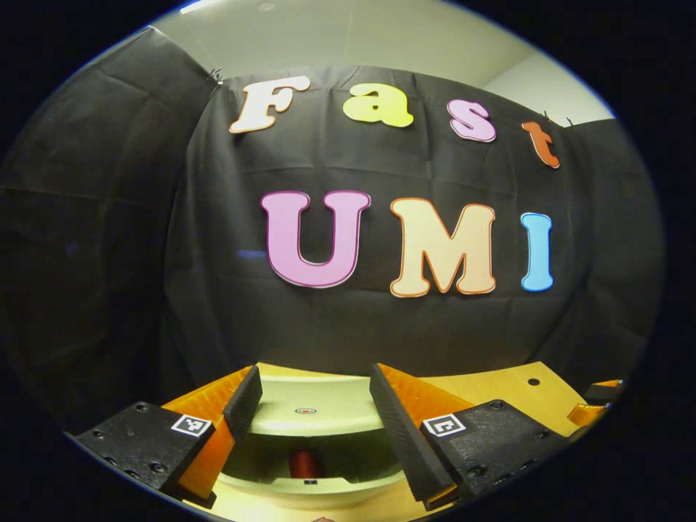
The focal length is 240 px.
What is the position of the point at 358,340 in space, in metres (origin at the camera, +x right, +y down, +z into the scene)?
(0.036, 0.269, 0.658)

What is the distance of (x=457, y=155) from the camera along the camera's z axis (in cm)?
61.3

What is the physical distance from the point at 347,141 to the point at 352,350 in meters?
0.72

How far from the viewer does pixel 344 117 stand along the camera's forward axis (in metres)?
0.60

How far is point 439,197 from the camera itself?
24.40 inches

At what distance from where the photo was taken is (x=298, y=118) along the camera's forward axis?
60.1cm

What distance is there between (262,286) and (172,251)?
0.34 m

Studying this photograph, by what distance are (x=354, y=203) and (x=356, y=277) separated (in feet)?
0.75

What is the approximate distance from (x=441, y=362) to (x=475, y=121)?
0.96m

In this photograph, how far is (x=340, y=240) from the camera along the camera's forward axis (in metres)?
0.62

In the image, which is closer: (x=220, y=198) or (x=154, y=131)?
(x=154, y=131)

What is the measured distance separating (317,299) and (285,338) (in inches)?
7.41

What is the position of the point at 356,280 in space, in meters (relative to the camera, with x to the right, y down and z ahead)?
(0.024, 0.060, 0.638)

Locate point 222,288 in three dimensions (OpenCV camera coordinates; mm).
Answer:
(-412, 104, 677)

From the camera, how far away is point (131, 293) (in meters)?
0.41

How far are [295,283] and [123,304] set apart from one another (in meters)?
0.51

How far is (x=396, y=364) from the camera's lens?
66.1 centimetres

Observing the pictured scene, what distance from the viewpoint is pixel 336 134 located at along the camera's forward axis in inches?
23.86

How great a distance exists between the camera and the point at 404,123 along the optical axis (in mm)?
605

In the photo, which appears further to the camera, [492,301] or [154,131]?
[492,301]

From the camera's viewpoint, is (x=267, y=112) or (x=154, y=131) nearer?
(x=154, y=131)
